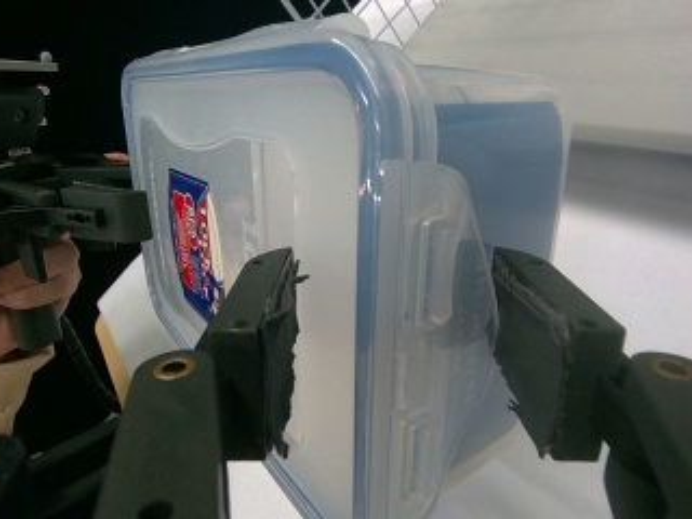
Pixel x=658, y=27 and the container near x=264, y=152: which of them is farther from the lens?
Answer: Pixel x=658, y=27
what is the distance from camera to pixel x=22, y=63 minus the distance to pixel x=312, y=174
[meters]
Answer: ~0.149 meters
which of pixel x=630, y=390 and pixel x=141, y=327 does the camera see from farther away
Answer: Pixel x=141, y=327
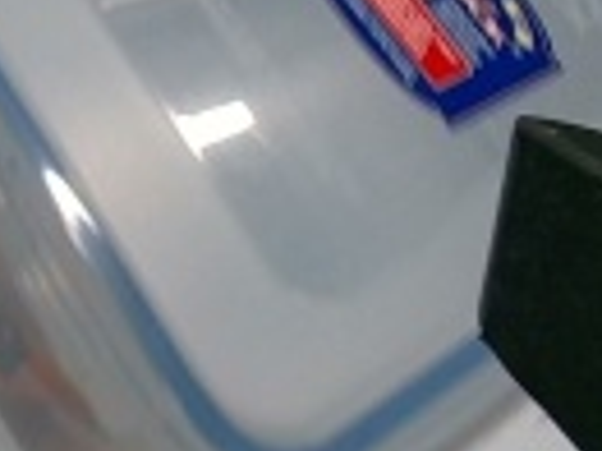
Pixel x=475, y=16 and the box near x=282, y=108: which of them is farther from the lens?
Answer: Pixel x=475, y=16
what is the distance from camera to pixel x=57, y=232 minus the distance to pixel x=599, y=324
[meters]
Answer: ~0.043 meters
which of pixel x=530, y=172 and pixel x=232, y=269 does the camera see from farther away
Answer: Pixel x=232, y=269
